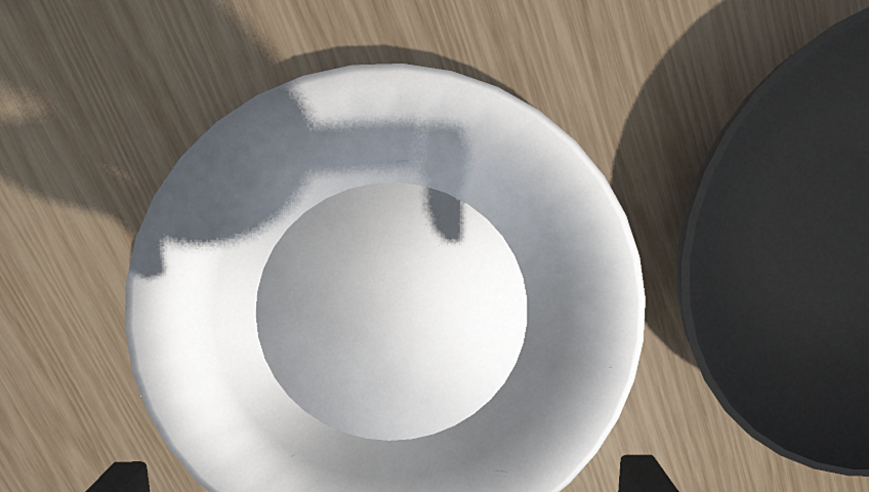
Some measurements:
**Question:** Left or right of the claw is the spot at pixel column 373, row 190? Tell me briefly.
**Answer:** Hmm, left.

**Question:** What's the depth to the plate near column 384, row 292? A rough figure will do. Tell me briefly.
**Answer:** It's about 22 centimetres away.

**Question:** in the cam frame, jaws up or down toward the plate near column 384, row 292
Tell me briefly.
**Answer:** Up from the camera's view.

